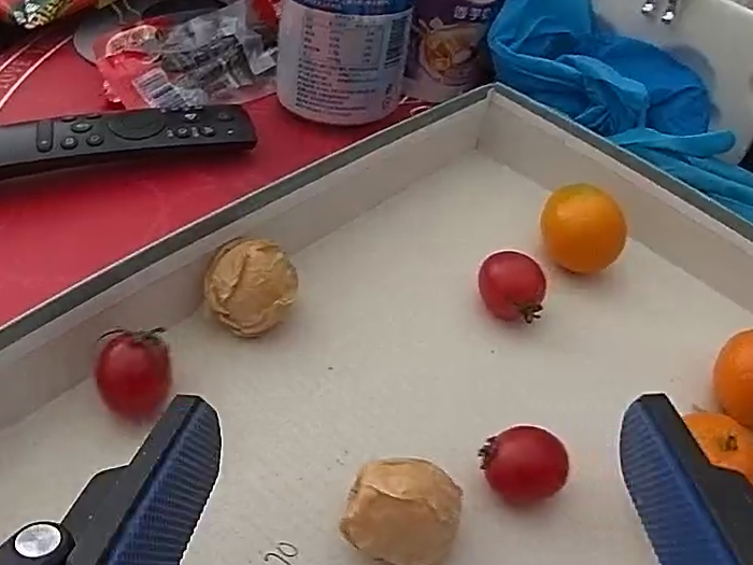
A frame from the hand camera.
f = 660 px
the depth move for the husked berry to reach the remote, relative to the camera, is farther
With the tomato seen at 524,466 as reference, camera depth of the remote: farther.
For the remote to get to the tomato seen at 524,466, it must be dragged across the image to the right.
